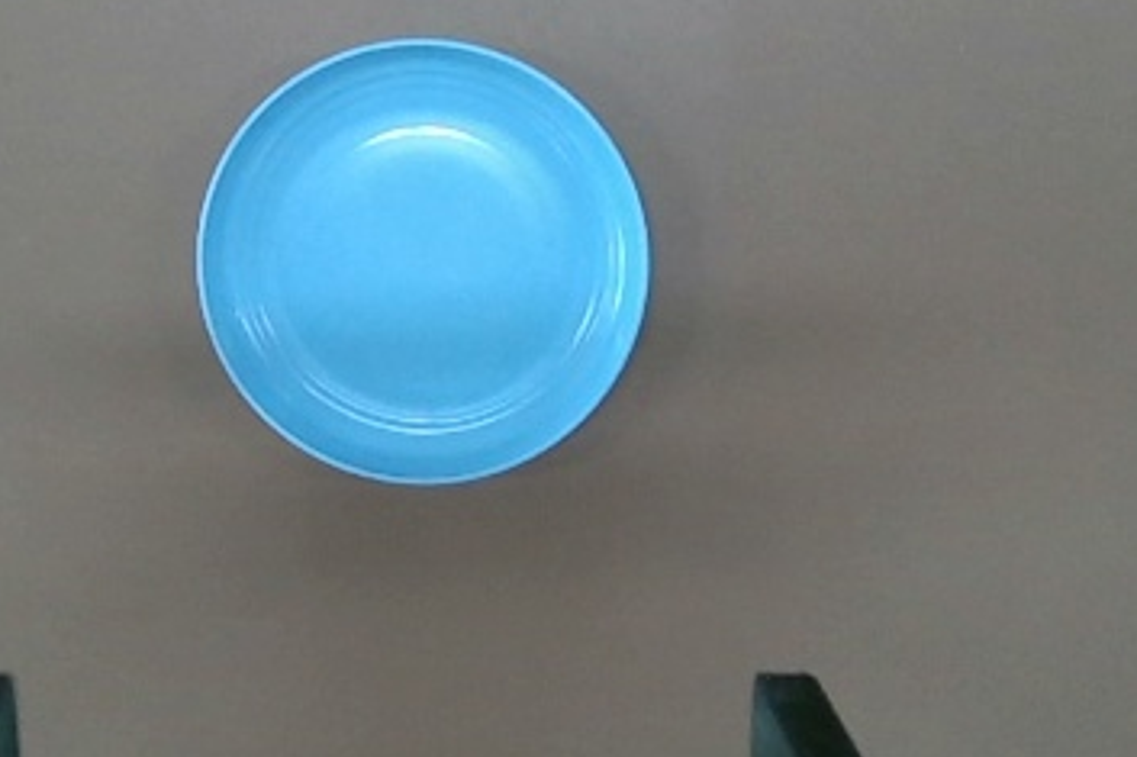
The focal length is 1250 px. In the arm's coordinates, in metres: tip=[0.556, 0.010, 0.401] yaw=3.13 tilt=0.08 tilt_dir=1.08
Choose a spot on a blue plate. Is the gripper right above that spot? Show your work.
Blue plate: pixel (426, 246)
Where the gripper would land: (479, 224)
Error right in the picture ≈ -0.024 m
Error up in the picture ≈ -0.009 m
Picture right, in the arm's axes = (cos(yaw), sin(yaw)) = (cos(3.13), sin(3.13)) = (-1.000, 0.012)
Picture up, in the arm's axes = (-sin(yaw), cos(yaw)) = (-0.012, -1.000)
Move = error right · picture right + error up · picture up = -0.024 · (-1.000, 0.012) + (-0.009) · (-0.012, -1.000) = (0.024, 0.009) m
Goal = tip + move = (0.556, 0.010) + (0.024, 0.009) = (0.580, 0.019) m
Distance to move = √(0.024² + 0.009²) = 0.026 m
Lined up (within 0.02 m)? 0.026 ≥ 0.02, so no
